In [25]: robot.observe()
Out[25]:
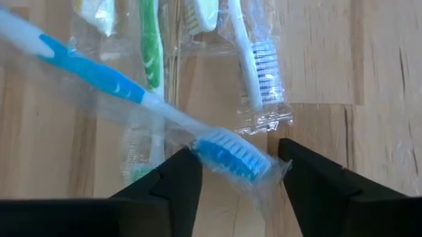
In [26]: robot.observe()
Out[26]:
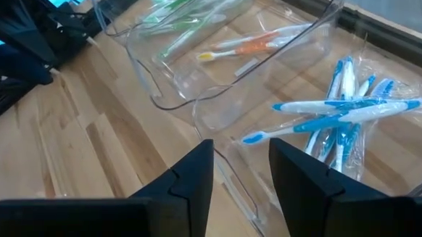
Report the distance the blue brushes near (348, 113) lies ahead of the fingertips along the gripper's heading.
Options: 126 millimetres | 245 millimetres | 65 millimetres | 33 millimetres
126 millimetres
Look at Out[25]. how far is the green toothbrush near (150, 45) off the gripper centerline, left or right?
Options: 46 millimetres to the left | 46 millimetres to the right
46 millimetres to the left
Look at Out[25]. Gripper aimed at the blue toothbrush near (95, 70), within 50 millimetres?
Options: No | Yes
No
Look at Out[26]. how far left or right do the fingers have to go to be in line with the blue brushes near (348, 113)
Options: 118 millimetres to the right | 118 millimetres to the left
118 millimetres to the right
